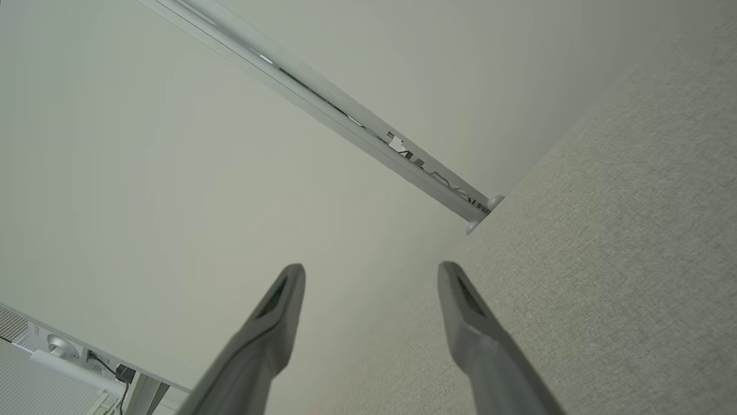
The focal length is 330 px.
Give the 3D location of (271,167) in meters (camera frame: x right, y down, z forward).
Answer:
(-0.204, -0.083, 0.690)

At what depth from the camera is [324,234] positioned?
755mm

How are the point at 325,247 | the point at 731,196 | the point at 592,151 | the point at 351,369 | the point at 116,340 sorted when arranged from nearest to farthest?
the point at 731,196 < the point at 592,151 < the point at 351,369 < the point at 325,247 < the point at 116,340

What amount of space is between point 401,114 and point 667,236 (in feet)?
1.686

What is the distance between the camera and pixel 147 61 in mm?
560

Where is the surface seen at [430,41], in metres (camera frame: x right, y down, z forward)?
(0.110, -0.296, 0.594)

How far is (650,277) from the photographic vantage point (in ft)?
0.617

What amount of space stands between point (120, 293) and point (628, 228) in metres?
1.053

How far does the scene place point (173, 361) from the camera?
3.125 feet

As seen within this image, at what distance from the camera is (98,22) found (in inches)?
20.70

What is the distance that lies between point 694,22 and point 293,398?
1191mm

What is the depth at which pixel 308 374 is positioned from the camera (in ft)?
3.155

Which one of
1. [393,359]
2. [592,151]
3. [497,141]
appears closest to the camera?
[592,151]

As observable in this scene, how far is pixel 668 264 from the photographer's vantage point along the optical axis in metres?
0.183

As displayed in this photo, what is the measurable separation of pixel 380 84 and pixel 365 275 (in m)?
0.434

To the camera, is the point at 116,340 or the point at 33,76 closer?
the point at 33,76

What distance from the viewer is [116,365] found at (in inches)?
45.87

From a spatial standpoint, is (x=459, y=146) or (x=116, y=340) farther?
(x=116, y=340)

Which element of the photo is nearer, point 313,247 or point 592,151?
point 592,151

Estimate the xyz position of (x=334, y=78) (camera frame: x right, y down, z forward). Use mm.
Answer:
(-66, -247, 634)

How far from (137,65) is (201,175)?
0.747 feet

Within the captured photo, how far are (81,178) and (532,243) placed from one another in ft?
2.784

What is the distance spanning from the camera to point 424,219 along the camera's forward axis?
729mm
